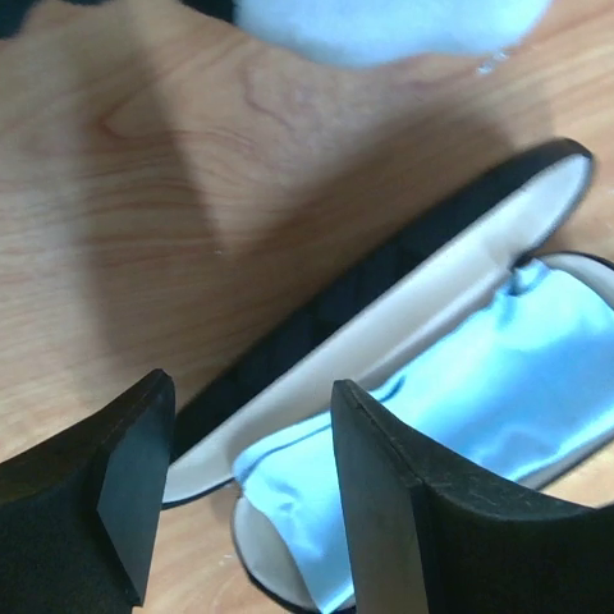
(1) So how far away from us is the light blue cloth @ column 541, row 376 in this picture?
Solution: 17.7 cm
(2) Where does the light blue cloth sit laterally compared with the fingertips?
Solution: right 9.4 cm
